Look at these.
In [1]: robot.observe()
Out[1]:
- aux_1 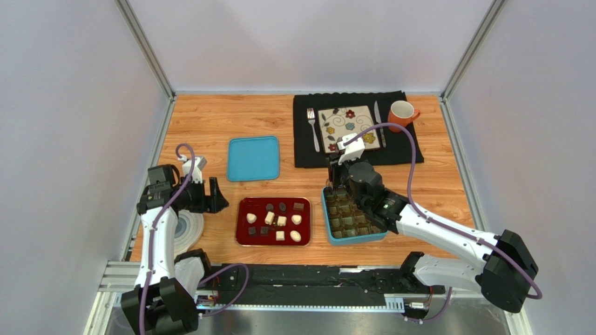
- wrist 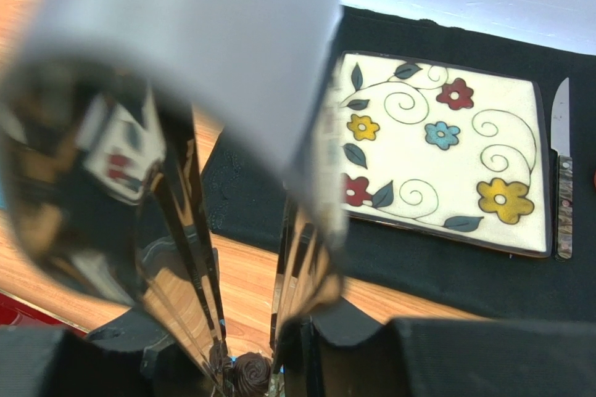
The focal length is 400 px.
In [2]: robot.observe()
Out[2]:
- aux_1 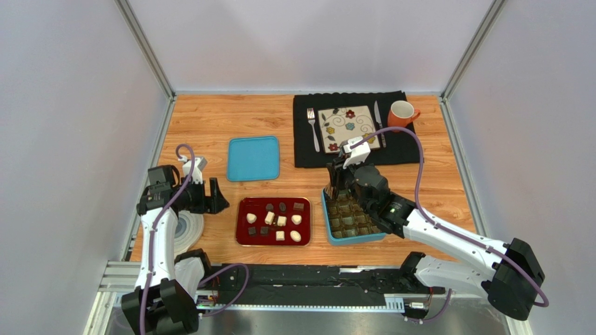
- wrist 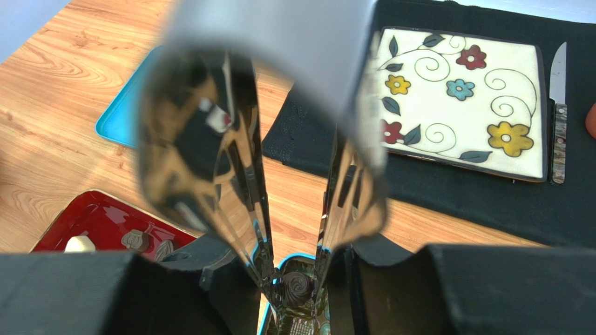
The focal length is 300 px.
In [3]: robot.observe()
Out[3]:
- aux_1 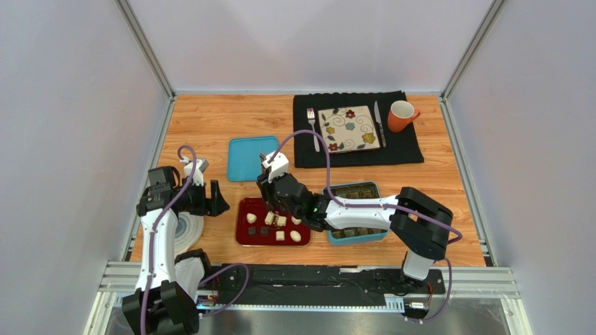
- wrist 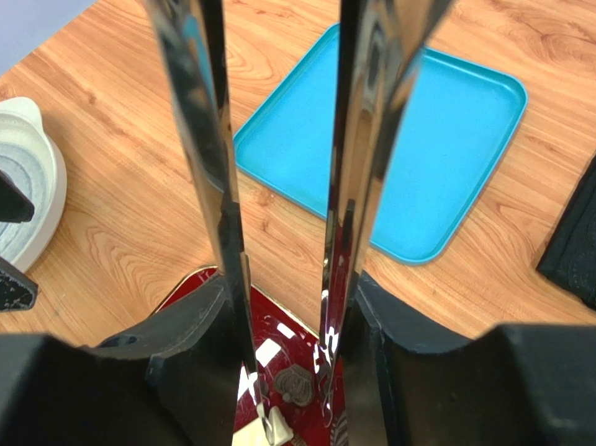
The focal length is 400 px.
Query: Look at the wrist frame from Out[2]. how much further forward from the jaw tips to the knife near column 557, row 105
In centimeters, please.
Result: 21.4
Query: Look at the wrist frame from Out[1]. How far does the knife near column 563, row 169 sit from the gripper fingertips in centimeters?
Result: 39.1
